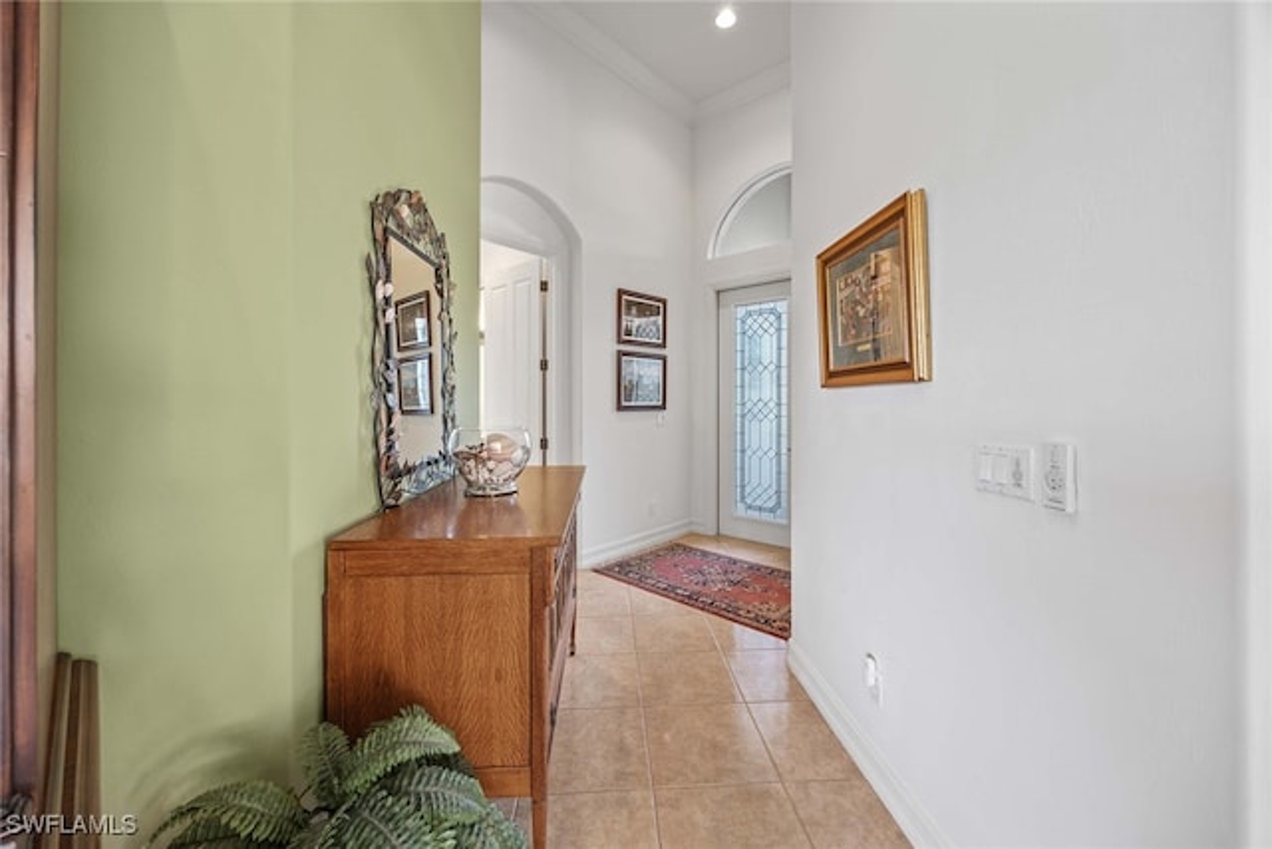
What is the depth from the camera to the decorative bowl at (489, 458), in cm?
171.8
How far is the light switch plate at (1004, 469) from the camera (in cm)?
104.8
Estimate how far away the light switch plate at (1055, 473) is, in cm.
91.5
